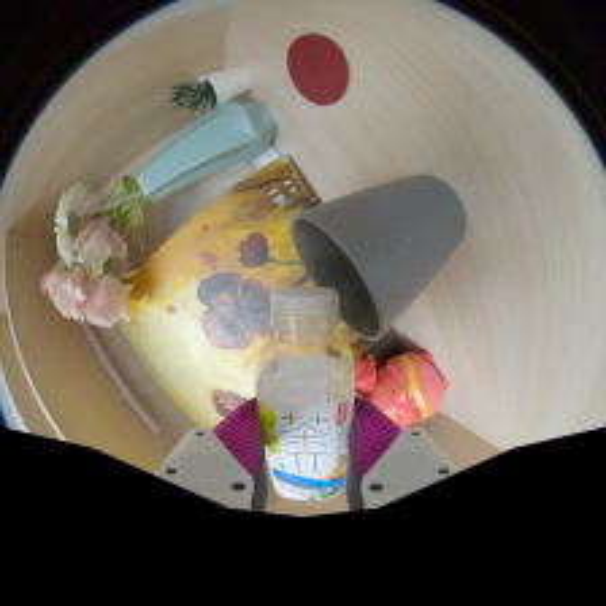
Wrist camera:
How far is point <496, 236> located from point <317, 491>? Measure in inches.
8.0
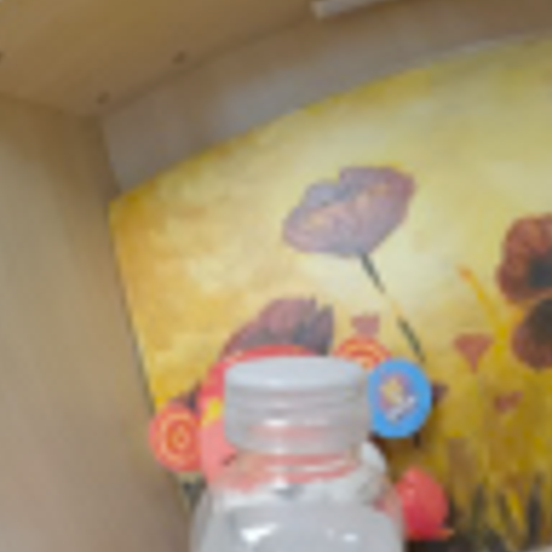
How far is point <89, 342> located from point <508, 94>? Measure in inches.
15.5
